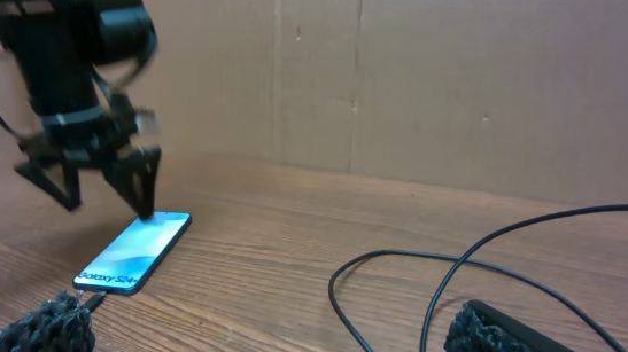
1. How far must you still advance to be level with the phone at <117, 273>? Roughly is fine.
Approx. 25 centimeters.
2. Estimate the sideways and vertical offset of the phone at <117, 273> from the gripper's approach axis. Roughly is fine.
Left by 18 centimeters, then down by 18 centimeters.
